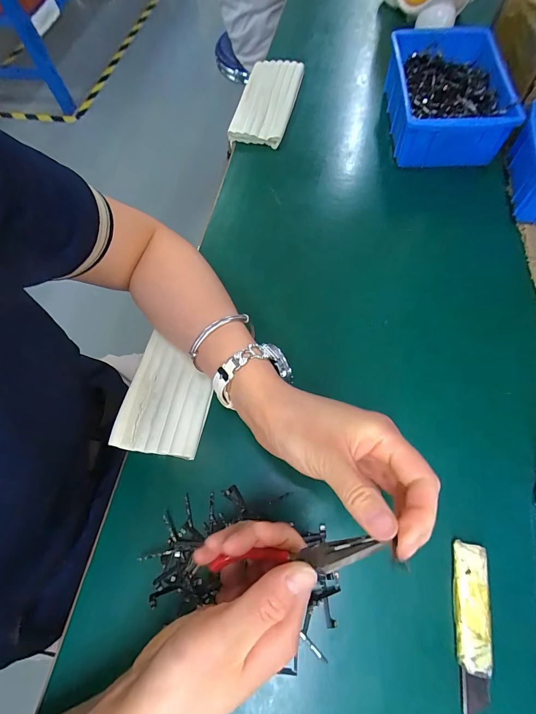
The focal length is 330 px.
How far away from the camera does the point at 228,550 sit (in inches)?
8.26

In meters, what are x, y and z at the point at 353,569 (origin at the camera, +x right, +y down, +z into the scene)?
(0.070, 0.175, 0.266)

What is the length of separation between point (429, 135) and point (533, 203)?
0.14 m

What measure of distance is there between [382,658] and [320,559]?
136 mm

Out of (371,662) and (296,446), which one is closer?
(296,446)

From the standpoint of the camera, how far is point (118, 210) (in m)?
0.31

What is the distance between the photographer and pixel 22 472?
0.23m

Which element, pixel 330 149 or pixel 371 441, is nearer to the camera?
pixel 371 441

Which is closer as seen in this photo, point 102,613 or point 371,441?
point 371,441

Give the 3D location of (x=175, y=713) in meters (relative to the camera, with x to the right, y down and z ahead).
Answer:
(-0.044, 0.171, 0.155)

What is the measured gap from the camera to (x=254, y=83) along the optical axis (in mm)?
545

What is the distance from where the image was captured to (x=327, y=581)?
260 millimetres

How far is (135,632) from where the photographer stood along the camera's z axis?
0.822 ft

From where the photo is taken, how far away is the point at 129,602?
0.26 meters

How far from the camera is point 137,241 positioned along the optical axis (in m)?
0.32

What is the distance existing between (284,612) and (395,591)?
5.57 inches

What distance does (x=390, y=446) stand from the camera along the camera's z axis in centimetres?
19.8

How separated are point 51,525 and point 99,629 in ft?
0.31

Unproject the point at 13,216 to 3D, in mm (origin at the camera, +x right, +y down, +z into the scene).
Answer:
(-158, -87, 209)

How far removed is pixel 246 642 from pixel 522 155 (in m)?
0.53

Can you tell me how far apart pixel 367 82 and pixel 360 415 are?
57.2 cm

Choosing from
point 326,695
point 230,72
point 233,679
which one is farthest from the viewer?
point 230,72

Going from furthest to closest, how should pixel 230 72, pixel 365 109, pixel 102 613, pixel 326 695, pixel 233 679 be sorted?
pixel 230 72
pixel 365 109
pixel 102 613
pixel 326 695
pixel 233 679
